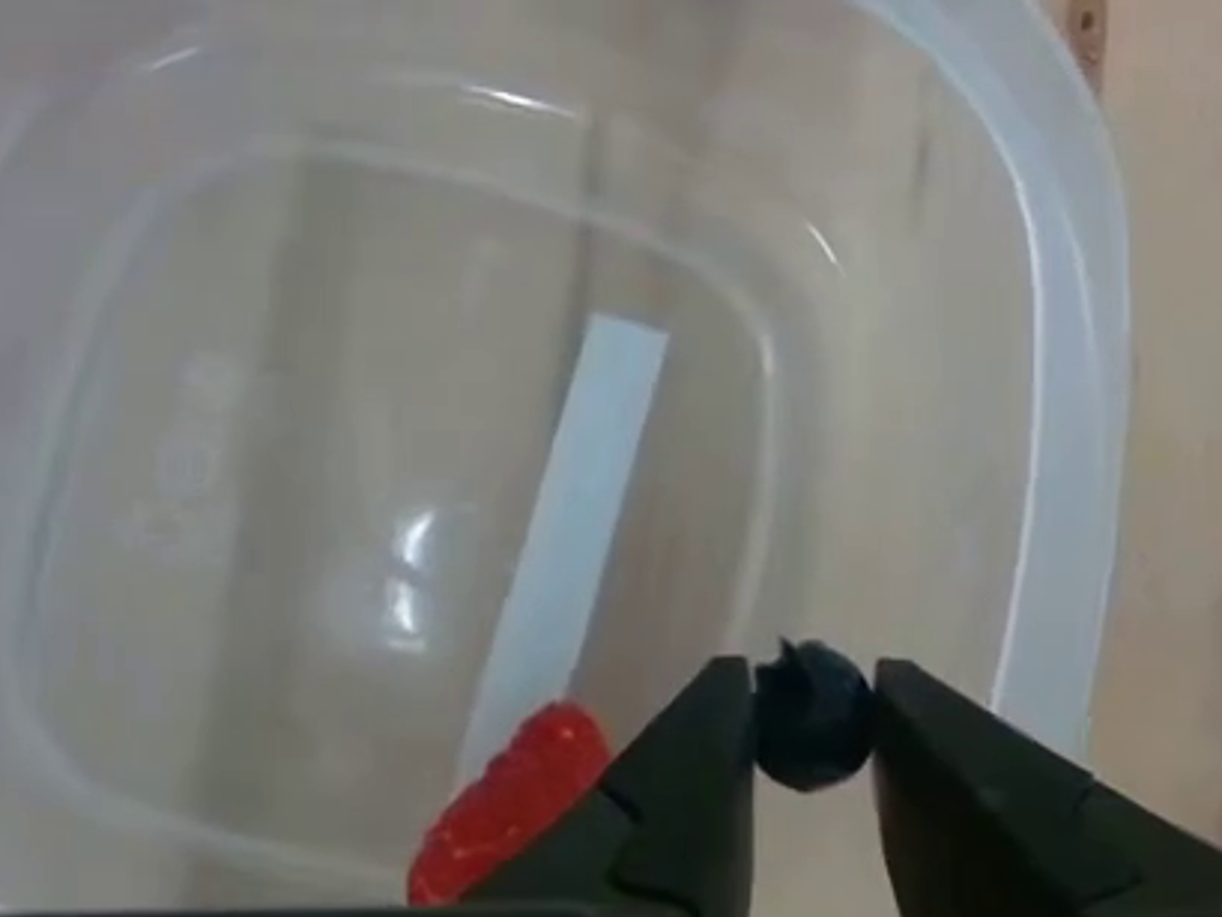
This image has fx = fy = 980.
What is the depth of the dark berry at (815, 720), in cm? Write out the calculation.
Real span ≈ 1.6 cm
Edge pixels: (815, 640), (815, 790)
Apparent span = 790 - 640 = 150 px
Distance = focal length * real span / apparent span = 980 * 1.6 / 150 = 10.5 cm
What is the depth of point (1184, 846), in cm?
6.7
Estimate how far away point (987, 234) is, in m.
0.17
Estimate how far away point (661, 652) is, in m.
0.15
